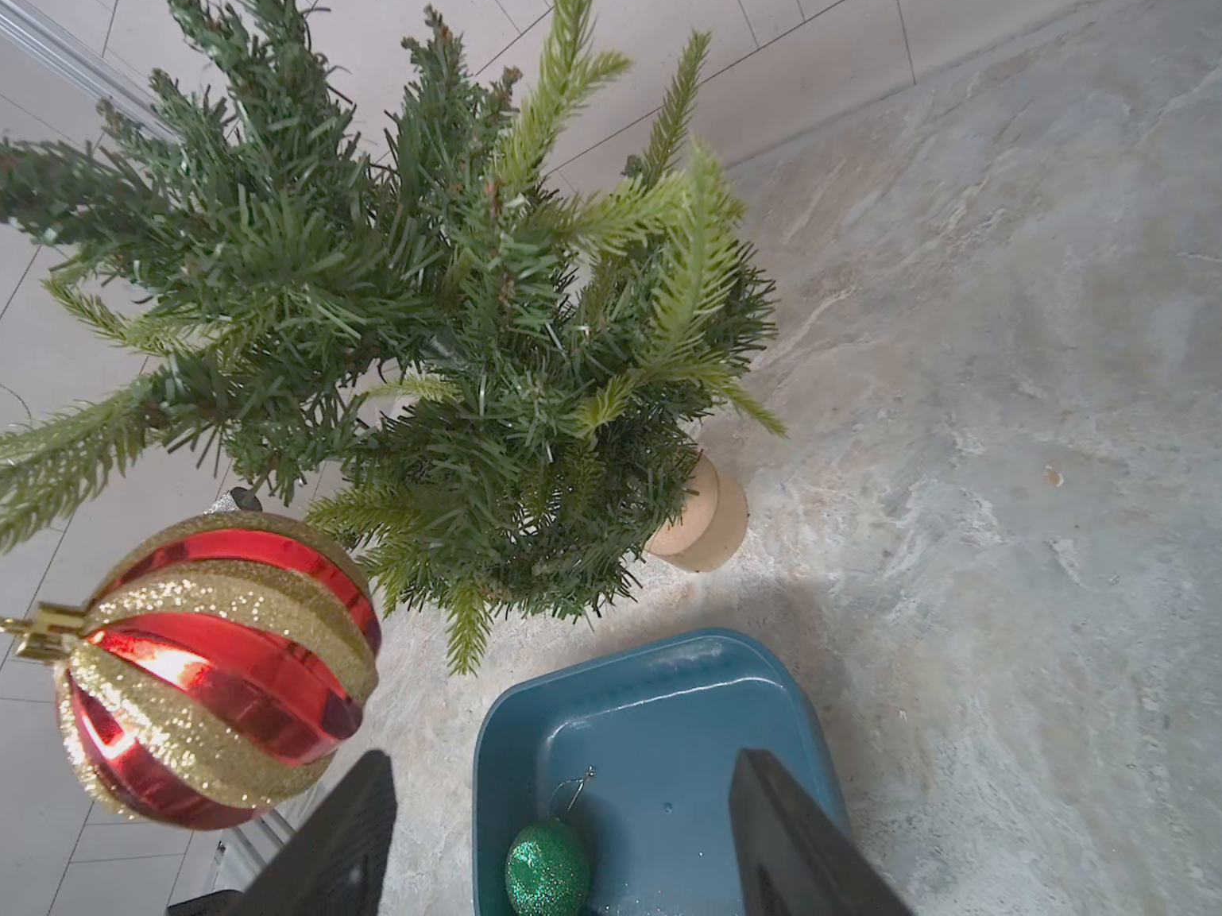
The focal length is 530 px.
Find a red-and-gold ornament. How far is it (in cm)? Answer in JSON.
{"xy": [215, 672], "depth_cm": 13.6}
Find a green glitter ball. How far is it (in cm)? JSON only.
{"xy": [549, 864], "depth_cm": 35.5}
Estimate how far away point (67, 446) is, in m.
0.149
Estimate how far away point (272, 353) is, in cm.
19.0
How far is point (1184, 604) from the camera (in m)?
0.242
